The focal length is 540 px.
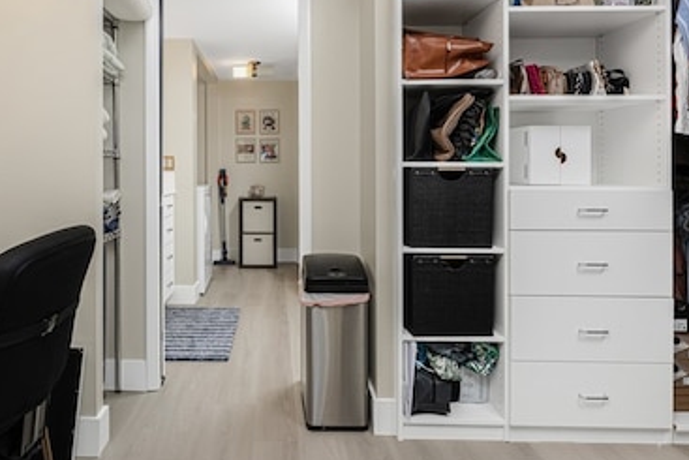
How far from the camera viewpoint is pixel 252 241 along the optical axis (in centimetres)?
649

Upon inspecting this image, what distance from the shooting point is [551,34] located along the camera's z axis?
8.69 feet

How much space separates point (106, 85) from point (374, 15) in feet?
4.26

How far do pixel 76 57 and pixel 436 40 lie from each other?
1.46 metres

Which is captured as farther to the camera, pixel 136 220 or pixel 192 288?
pixel 192 288

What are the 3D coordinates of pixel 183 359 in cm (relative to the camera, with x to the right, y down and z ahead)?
(-98, 77, 327)

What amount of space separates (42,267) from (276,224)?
18.1 feet

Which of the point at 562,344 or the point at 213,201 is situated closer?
the point at 562,344

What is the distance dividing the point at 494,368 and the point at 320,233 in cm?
97

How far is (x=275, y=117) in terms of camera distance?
6.95 m

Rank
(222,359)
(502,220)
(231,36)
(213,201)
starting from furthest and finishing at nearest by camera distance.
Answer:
(213,201) → (231,36) → (222,359) → (502,220)

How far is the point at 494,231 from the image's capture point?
8.03ft

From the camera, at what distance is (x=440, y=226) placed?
2351 millimetres

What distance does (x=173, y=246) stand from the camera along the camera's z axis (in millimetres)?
4735

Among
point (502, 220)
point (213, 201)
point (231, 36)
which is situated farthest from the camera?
point (213, 201)

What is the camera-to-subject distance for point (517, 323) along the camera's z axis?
2452 mm

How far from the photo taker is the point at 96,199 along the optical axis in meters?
1.97

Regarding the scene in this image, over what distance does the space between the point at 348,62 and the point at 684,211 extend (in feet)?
5.25

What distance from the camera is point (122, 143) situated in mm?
2604

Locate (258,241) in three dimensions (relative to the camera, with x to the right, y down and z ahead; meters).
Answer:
(-1.06, 0.12, 6.51)

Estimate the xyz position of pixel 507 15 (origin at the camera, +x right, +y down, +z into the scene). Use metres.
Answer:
(0.66, -0.89, 2.29)

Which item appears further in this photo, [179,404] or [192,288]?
[192,288]

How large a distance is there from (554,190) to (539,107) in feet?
1.57
